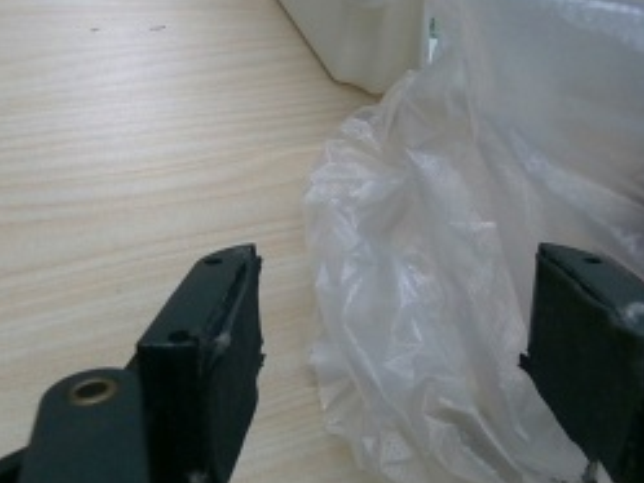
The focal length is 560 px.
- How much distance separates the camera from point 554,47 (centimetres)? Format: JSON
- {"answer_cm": 8.8}
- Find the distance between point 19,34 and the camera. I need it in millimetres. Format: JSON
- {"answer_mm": 298}
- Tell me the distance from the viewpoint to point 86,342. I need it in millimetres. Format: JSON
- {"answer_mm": 182}
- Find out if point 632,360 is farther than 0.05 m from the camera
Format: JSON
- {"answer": true}
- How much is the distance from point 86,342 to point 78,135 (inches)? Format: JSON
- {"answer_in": 4.3}
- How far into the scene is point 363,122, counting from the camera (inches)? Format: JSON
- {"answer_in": 8.9}
